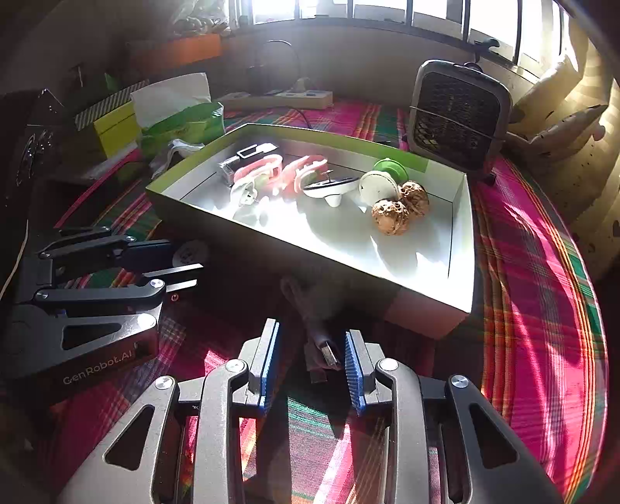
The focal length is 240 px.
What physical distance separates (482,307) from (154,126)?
444 mm

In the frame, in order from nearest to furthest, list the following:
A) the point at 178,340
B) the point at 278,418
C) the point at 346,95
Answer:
the point at 278,418 < the point at 178,340 < the point at 346,95

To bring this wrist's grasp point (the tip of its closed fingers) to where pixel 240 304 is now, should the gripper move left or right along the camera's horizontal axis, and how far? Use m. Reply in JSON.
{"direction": "left", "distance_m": 0.042}

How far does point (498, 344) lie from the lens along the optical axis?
0.111 m

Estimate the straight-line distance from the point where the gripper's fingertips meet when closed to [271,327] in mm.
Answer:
32

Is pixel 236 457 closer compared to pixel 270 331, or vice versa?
pixel 236 457

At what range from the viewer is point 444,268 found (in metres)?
0.148

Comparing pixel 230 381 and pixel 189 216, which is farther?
pixel 189 216

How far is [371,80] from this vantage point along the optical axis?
1.431 feet

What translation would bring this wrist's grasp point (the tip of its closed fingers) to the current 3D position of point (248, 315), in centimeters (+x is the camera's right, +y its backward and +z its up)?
(-3.6, -0.4, 0.4)

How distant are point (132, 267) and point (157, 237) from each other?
64mm

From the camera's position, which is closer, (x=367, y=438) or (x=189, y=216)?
(x=367, y=438)

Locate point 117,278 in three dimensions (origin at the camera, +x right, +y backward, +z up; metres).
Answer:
(-0.156, -0.151, -0.015)

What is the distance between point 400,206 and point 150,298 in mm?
159

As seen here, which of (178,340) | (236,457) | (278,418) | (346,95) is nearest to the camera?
(236,457)

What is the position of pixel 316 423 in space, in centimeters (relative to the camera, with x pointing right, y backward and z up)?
(0.4, -9.5, -7.9)

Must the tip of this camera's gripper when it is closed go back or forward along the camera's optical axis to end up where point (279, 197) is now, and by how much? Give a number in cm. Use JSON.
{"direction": "forward", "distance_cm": 6.9}

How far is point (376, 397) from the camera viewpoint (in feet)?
0.221

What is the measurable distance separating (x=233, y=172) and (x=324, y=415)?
0.202m

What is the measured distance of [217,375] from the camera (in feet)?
0.236

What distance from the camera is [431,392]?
0.066 m

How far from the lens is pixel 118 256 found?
11.1 centimetres

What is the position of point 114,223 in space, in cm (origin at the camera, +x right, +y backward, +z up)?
(-21.2, -19.5, 4.0)

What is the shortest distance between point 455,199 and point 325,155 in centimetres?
13.6

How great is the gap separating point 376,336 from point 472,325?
6.7 centimetres

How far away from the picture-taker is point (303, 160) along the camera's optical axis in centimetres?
20.6

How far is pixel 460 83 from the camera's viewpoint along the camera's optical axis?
159 millimetres
